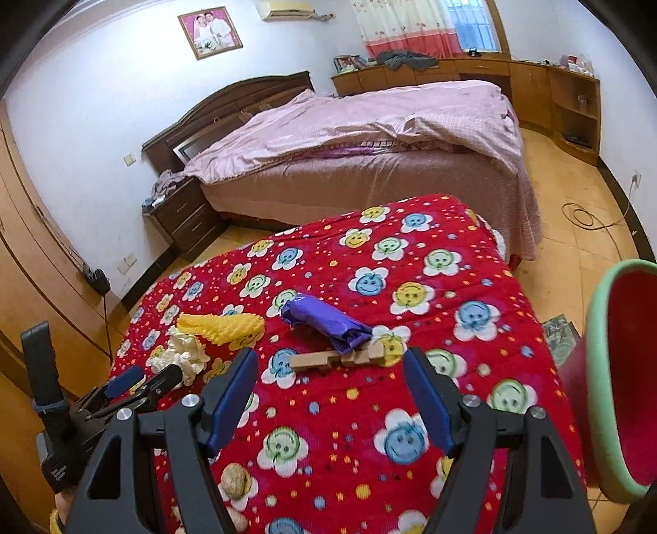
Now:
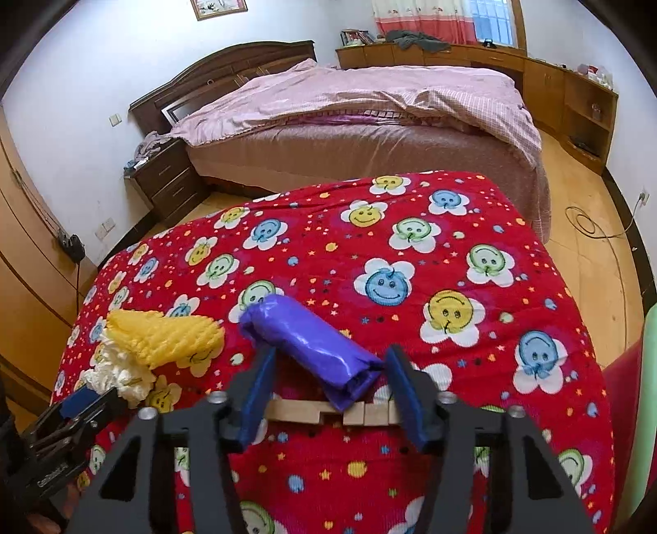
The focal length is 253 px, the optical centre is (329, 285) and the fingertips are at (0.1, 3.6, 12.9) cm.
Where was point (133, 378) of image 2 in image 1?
[192, 358]
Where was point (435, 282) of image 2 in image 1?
[401, 278]
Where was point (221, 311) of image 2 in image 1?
[260, 311]
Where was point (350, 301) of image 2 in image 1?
[345, 295]
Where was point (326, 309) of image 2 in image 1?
[331, 301]
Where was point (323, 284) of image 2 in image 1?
[329, 287]
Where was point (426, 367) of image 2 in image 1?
[393, 328]
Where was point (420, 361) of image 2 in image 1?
[389, 325]
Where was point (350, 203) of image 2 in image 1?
[346, 231]
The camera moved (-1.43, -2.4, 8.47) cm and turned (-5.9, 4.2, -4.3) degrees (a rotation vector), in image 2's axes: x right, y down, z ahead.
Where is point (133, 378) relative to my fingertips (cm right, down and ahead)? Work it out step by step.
In image 1: (192, 358)
Lens distortion: too large to triangulate
Depth by eye ≈ 11.9 cm
Right of the camera ≈ -12.7 cm
Down from the camera ≈ 6.0 cm
From the fingertips = (right, down, depth) - fingertips = (-12.7, 6.0, 11.9) - (0.1, 3.6, 12.9) = (-12.8, 2.4, -1.0) cm
Would closing now pinch that exact spot? no
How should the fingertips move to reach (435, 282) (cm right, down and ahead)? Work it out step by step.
In image 1: (401, 278)
Lens distortion: too large to triangulate
Depth by eye ≈ 14.6 cm
Right of the camera ≈ 6.5 cm
Down from the camera ≈ -0.2 cm
From the fingertips = (right, down, depth) - fingertips = (6.5, -0.2, 14.6) - (0.1, 3.6, 12.9) = (6.4, -3.8, 1.7) cm
Would closing now pinch that exact spot? no
